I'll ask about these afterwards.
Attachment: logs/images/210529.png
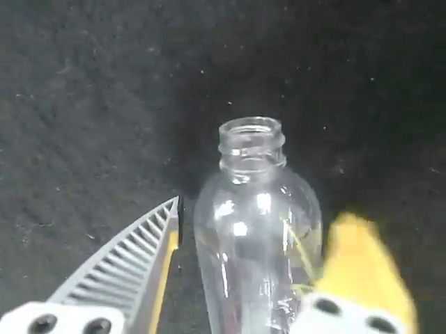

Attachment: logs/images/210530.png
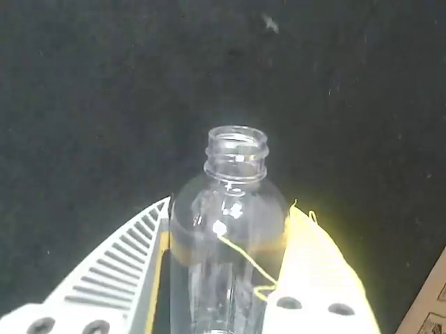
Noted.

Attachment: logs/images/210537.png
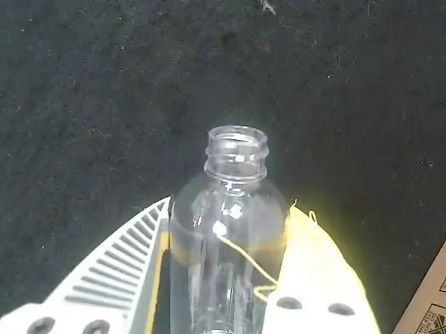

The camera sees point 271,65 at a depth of 20.8 cm.
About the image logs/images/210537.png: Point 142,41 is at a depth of 20.0 cm.
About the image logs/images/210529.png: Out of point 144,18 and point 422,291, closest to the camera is point 144,18.
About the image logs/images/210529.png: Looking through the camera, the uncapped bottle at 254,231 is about 10.5 cm away.
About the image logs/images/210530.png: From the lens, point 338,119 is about 21.3 cm away.
